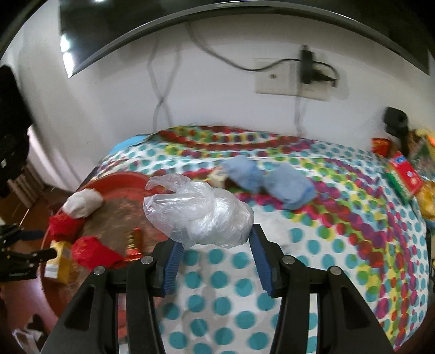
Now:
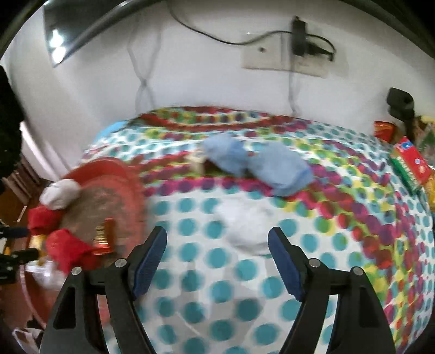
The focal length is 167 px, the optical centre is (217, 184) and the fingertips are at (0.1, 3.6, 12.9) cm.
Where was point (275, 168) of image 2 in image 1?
[285, 186]
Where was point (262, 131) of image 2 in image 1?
[271, 151]
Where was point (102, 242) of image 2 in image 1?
[134, 249]
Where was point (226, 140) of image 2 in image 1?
[245, 163]
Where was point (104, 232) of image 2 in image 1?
[133, 241]
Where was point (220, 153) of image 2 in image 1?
[240, 174]
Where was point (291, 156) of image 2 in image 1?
[298, 175]
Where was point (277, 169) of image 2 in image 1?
[286, 186]
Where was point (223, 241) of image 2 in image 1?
[244, 246]
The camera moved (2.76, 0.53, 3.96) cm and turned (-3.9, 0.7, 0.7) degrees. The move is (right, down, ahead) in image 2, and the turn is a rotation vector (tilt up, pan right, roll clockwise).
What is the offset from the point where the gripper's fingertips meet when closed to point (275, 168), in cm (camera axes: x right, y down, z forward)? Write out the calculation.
Match in image 1: (285, 186)
Lens distortion: small
With the camera's turn undone = (285, 186) rotated by (3.9, -0.7, -0.7) degrees = (283, 174)
Parallax in x = 283 - 275 = 8 px, too small to triangulate
Depth ≈ 19.9 cm
Right of the camera ≈ 7.3 cm
Down from the camera ≈ -2.0 cm
Offset = (right, down, depth) - fingertips = (7.3, -2.0, 19.9) - (0.1, 3.6, 12.9) = (7.2, -5.6, 7.0) cm
Between the fingers? no
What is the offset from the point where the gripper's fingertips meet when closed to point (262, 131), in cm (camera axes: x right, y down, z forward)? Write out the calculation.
Match in image 1: (271, 151)
Lens distortion: small
With the camera's turn undone = (271, 151) rotated by (3.9, -0.7, -0.7) degrees = (269, 139)
Parallax in y = 139 - 131 = 8 px, too small to triangulate
Depth ≈ 31.2 cm
Right of the camera ≈ 8.9 cm
Down from the camera ≈ -10.5 cm
Offset = (right, down, depth) - fingertips = (8.9, -10.5, 31.2) - (0.1, 3.6, 12.9) = (8.8, -14.1, 18.3) cm
Between the fingers? no
